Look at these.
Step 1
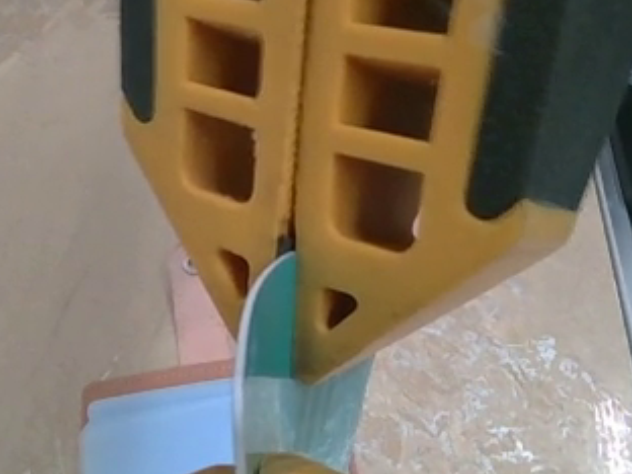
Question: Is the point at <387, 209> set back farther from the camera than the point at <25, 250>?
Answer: Nope

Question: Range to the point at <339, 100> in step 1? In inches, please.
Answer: 3.3

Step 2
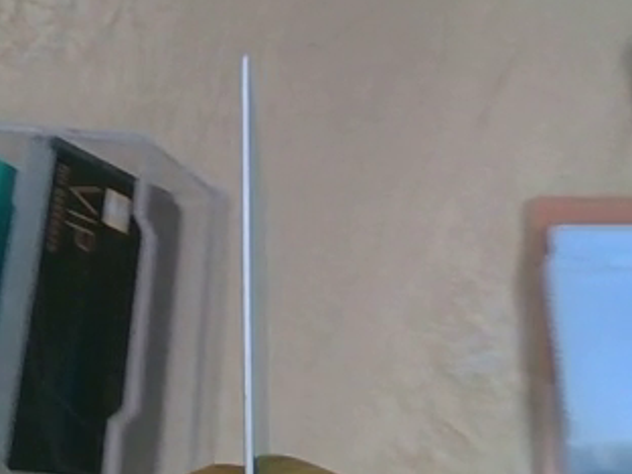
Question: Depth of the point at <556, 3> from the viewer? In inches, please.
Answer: 11.3

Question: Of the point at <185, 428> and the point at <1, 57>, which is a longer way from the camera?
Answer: point at <1, 57>

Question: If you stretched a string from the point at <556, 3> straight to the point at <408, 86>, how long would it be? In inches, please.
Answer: 2.5

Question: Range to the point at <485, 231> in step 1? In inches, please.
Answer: 3.2

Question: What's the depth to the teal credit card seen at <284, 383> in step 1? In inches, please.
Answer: 3.9

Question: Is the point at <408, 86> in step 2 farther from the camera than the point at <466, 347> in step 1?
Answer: Nope

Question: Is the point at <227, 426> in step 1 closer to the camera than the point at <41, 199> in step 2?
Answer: Nope

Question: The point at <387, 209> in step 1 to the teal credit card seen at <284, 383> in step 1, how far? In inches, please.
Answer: 1.0

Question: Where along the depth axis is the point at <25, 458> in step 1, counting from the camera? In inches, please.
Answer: 12.1

